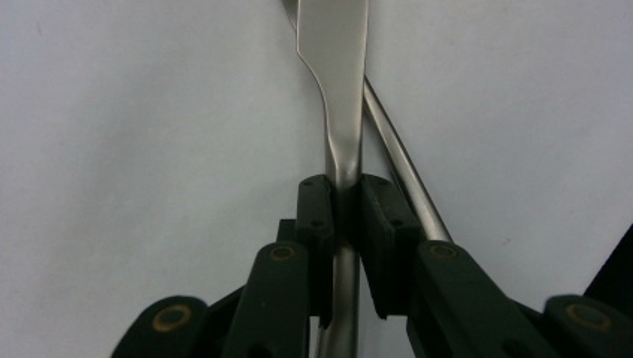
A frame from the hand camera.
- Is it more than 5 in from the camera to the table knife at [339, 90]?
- no
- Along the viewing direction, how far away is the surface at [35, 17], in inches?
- 4.1 in
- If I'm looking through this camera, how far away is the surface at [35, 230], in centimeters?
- 11.1 cm
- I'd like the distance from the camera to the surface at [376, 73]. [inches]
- 4.3 in
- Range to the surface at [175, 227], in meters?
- 0.111 m
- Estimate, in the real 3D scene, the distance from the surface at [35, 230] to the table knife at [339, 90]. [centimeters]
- 11.4 cm
